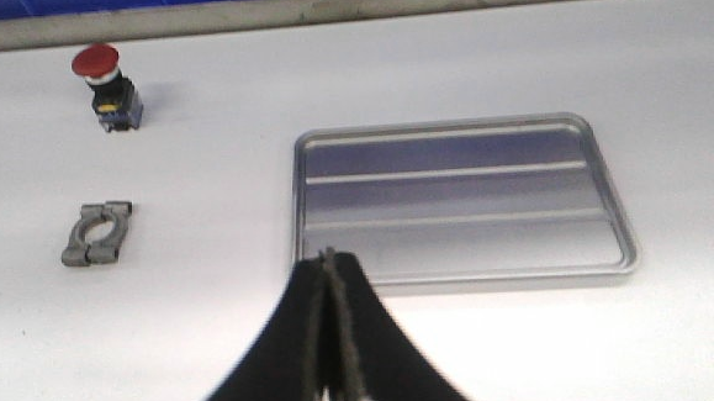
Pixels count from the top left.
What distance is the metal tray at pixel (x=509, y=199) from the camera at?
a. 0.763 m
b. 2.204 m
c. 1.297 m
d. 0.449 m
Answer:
d. 0.449 m
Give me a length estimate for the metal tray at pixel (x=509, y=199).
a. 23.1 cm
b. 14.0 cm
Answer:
a. 23.1 cm
